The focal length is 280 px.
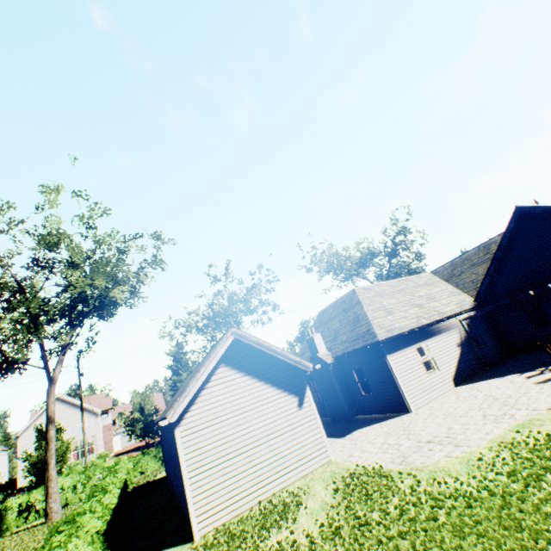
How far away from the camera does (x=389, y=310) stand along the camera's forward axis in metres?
17.4

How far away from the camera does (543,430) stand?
23.1 feet

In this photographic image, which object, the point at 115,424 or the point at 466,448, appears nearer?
the point at 466,448

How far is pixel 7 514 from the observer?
19.1 meters

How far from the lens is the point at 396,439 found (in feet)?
33.1

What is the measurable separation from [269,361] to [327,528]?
18.5 ft

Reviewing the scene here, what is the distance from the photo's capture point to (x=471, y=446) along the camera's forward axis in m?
7.59

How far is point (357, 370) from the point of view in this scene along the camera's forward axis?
633 inches

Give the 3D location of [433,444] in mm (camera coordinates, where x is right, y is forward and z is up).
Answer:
(4906, 8555, -5253)

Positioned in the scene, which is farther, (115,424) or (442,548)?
(115,424)

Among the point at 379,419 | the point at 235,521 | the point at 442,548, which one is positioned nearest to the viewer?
the point at 442,548

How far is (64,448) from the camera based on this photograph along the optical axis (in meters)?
23.6

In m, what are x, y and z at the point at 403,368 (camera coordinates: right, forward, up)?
(6.37, 13.72, -4.65)

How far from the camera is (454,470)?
6727mm

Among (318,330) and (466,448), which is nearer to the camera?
(466,448)

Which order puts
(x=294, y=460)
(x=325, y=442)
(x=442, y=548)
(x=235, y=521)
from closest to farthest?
(x=442, y=548)
(x=235, y=521)
(x=294, y=460)
(x=325, y=442)

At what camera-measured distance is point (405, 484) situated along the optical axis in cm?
691

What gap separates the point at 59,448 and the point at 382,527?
29109 mm

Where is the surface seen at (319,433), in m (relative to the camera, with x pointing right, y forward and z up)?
(1.72, 10.70, -6.14)

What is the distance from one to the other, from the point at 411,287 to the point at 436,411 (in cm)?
1226

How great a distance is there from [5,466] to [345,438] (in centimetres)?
7573

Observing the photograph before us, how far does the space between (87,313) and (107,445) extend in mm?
31500

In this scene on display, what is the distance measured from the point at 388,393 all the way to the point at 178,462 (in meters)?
10.1
